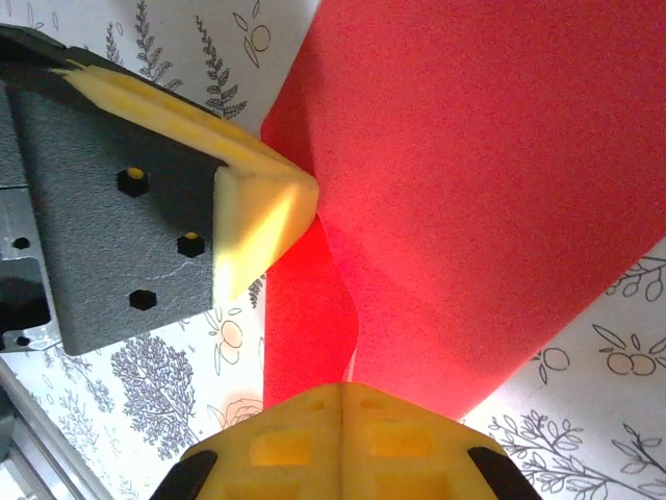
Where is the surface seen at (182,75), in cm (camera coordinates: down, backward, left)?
(-6.0, -14.0, 5.3)

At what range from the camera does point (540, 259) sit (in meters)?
0.095

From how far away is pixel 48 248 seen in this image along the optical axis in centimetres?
7.9

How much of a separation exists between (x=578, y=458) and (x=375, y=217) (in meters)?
0.079

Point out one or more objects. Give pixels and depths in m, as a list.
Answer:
- paper (468, 188): 0.100 m

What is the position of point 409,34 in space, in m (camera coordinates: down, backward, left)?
(-0.054, -0.101, -0.018)

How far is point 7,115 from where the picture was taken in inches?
2.66

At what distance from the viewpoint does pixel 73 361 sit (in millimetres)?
213

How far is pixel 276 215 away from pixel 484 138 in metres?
0.053

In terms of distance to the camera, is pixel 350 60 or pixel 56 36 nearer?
pixel 350 60

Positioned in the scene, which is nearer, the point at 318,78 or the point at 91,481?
the point at 318,78

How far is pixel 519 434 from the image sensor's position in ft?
0.344

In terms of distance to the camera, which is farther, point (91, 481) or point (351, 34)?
point (91, 481)

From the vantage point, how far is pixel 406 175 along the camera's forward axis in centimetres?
10.7

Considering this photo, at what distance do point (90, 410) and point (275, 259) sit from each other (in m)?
0.176

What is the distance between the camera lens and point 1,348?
0.092m

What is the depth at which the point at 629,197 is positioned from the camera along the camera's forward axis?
0.278ft
